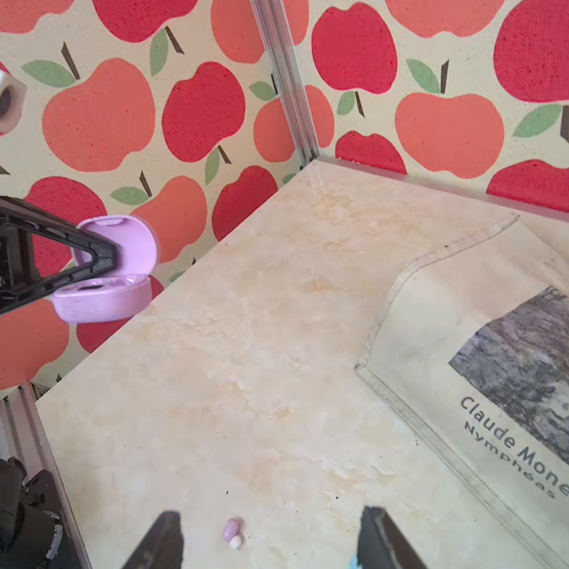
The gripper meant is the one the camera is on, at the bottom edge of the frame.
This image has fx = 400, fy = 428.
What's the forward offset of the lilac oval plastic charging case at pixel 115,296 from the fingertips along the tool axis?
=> approximately 13.5 centimetres
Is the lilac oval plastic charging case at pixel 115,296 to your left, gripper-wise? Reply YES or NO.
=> YES
